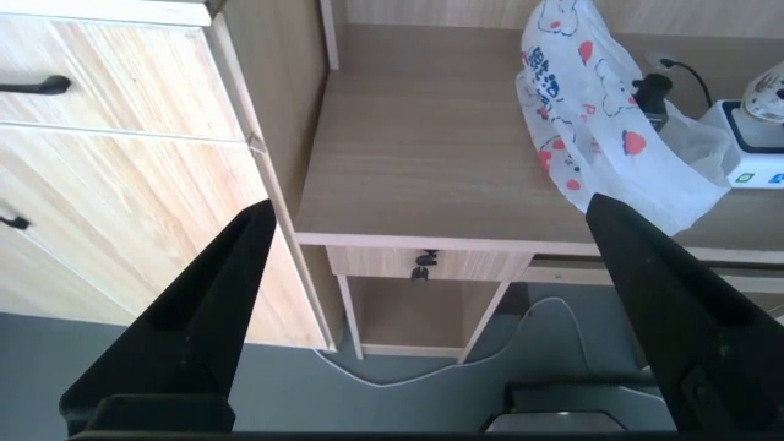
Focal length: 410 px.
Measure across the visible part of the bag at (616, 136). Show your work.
Actual size: about 32.8 cm
Edges: (522, 44), (698, 216)
Apparent size = sqrt((698 - 522)^2 + (216 - 44)^2) = 246 px
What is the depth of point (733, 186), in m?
0.551
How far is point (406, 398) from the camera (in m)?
1.059
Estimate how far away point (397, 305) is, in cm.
108.4
